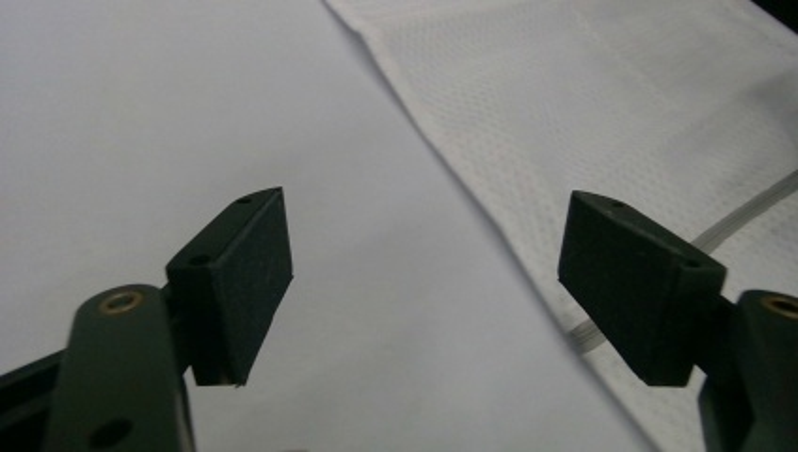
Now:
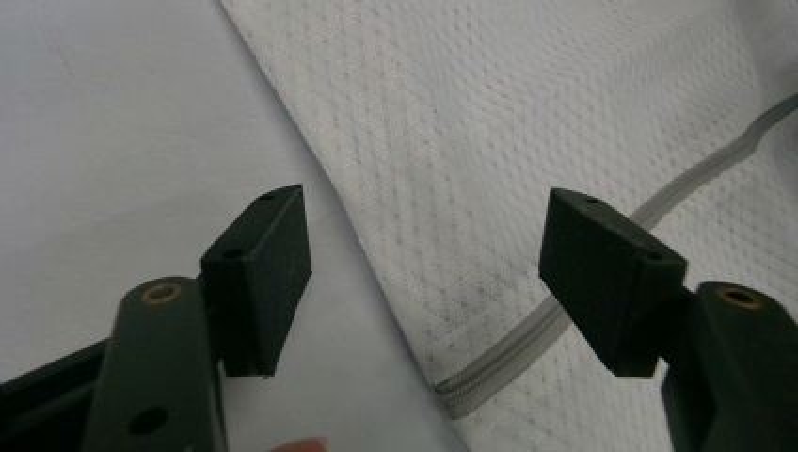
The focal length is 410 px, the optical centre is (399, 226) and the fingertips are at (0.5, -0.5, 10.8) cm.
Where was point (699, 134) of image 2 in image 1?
[743, 182]
